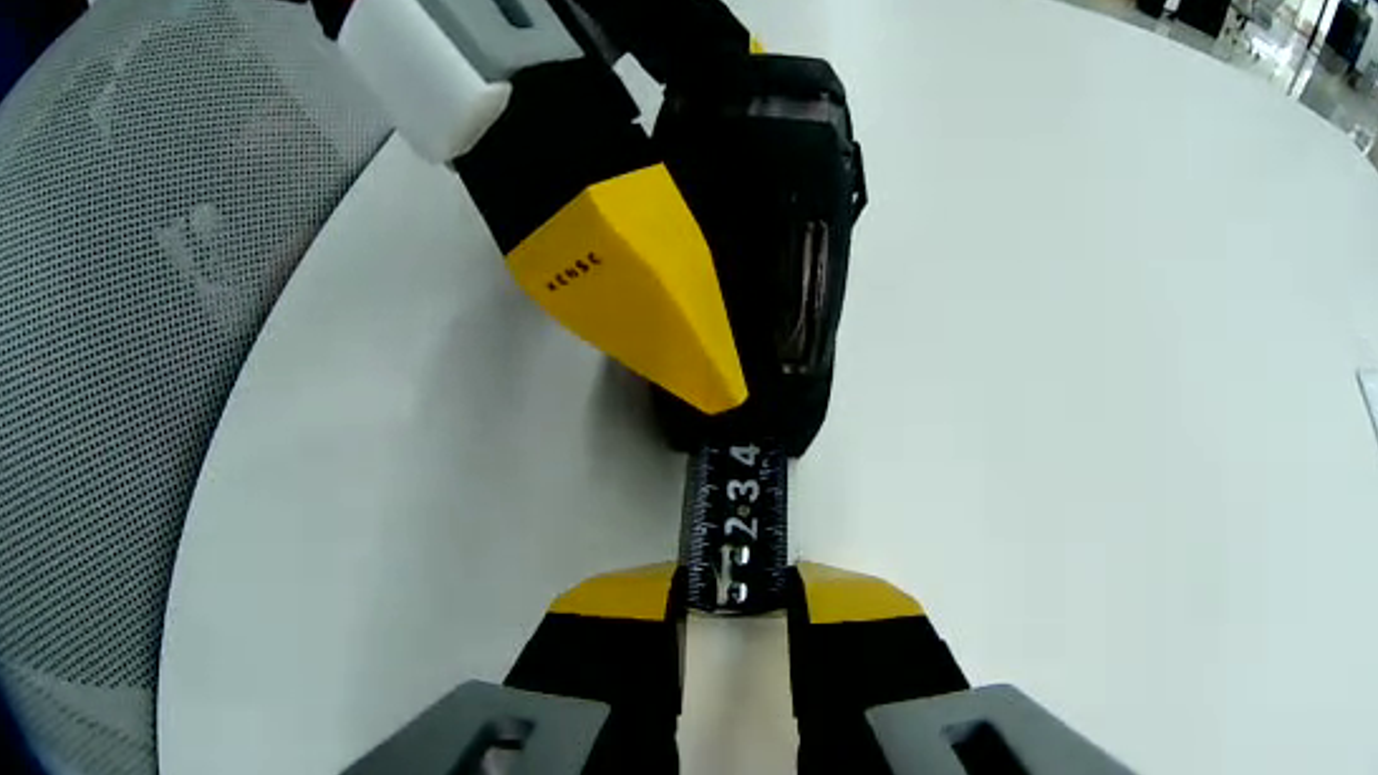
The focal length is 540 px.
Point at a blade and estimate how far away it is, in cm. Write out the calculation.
Pixel: (740, 508)
Edge pixels: (682, 530), (786, 530)
Size in the image = 786 − 682 = 104 px
Real size ≈ 2.4 cm
Depth = focal length × real size / size in the image = 540 × 2.4 / 104 = 12.5 cm
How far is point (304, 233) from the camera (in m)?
0.230
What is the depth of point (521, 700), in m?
0.055
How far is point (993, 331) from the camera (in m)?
0.167
